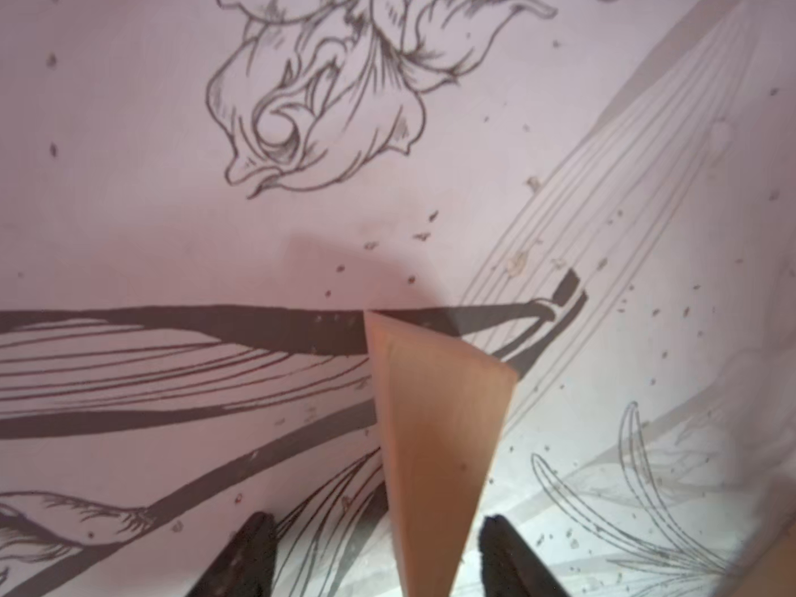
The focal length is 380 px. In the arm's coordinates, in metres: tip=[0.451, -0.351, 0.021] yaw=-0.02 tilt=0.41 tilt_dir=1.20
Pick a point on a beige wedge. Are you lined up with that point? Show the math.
Beige wedge: at (434, 457)
Going straight down, the gripper lands at: (381, 535)
Gap right in the image ≈ 0.005 m
Gap up in the image ≈ 0.029 m
Image right, in the arm's axes = (cos(yaw), sin(yaw)) = (cos(-0.02), sin(-0.02)) = (1.000, -0.020)
Image up, in the arm's axes = (-sin(yaw), cos(yaw)) = (0.020, 1.000)
Move = gap right · image right + gap up · image up = 0.005 · (1.000, -0.020) + 0.029 · (0.020, 1.000) = (0.006, 0.029) m
New position = tip + move = (0.451, -0.351) + (0.006, 0.029) = (0.457, -0.322) m
Length of the move = √(0.006² + 0.029²) = 0.030 m
Lined up (within 0.02 m)? 0.030 ≥ 0.02, so no
